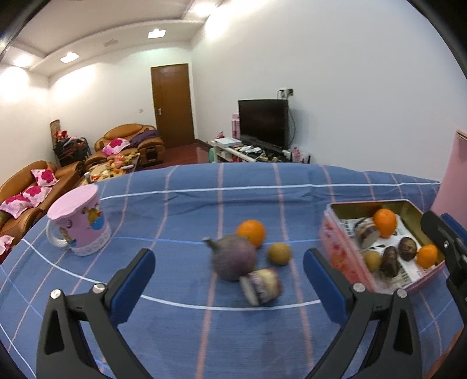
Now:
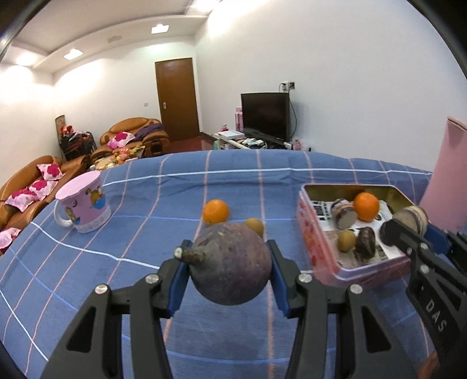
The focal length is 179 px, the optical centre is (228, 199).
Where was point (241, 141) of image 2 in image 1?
[238, 149]
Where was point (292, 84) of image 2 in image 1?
[290, 90]
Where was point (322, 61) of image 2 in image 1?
[321, 67]
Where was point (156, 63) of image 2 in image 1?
[152, 69]
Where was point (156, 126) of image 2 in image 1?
[151, 133]
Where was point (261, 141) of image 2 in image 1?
[259, 149]
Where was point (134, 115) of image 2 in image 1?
[129, 121]
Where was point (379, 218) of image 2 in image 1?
[396, 233]
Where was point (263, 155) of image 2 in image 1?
[281, 170]
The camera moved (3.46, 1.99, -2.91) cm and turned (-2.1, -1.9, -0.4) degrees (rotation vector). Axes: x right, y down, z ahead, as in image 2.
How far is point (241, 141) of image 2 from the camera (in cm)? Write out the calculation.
Same point in image 1: (238, 149)
Lens distortion: small
Corrected for the turn = (238, 149) rotated by (2.1, 1.9, 0.4) degrees = (244, 142)
Parallax in x = 244 - 241 = 3 px, too small to triangulate
Estimated depth ≈ 186.8 cm
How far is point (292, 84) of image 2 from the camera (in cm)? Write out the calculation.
Same point in image 1: (290, 90)
Lens distortion: too large to triangulate
Estimated depth ≈ 130.4 cm
